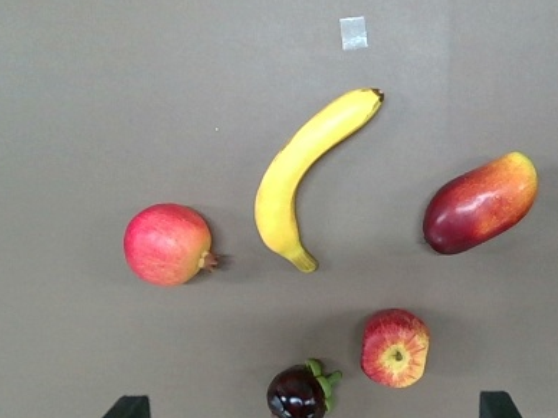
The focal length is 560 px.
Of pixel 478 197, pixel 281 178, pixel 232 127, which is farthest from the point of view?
pixel 232 127

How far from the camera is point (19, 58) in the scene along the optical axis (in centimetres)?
57.7

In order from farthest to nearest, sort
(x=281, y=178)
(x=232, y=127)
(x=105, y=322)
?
(x=105, y=322) → (x=232, y=127) → (x=281, y=178)

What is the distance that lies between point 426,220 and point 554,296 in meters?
0.16

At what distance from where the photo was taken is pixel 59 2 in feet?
1.85

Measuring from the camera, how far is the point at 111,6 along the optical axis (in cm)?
55.6

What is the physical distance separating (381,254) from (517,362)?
0.590ft

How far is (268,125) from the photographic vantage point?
551mm

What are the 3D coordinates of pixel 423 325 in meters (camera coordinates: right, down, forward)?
(0.137, 0.111, 0.520)

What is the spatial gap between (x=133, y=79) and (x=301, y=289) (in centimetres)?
26.5

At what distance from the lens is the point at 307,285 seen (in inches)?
22.37

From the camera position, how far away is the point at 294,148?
51.6cm

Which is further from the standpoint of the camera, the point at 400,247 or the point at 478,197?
the point at 400,247

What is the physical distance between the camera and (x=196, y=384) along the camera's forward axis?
60.0 centimetres

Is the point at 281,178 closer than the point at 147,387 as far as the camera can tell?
Yes

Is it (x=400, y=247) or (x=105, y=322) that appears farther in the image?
(x=105, y=322)

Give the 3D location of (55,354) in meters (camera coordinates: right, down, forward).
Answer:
(-0.230, 0.151, 0.617)

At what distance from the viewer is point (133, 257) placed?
52.6 centimetres

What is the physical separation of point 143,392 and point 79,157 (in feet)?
0.83

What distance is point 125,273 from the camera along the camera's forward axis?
0.59 m

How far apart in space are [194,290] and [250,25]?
10.65 inches

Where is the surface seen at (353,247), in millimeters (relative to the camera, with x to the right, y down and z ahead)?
(75, 39, 556)

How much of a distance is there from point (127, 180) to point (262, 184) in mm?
144
